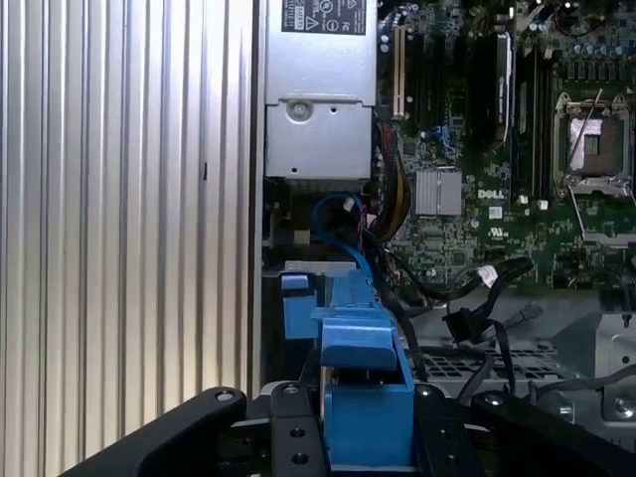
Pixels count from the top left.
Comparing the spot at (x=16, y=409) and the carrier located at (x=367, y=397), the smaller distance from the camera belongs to the carrier located at (x=367, y=397).
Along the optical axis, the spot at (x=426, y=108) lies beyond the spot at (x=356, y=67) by 145 mm.
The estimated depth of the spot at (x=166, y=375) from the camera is 402 mm.
